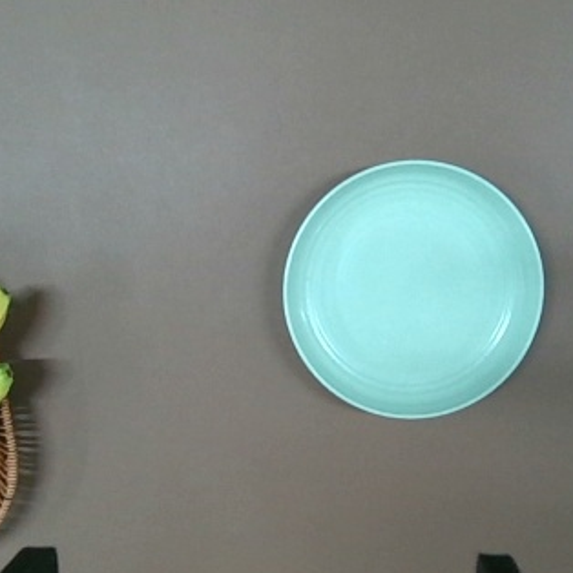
### Is the plate at pixel (411, 289) narrower than a width of 10 inches? Answer yes or no.
Yes

### To get the plate at pixel (411, 289) to the horizontal middle of the wrist-camera image, which way does it need to be moved sideways?
Left

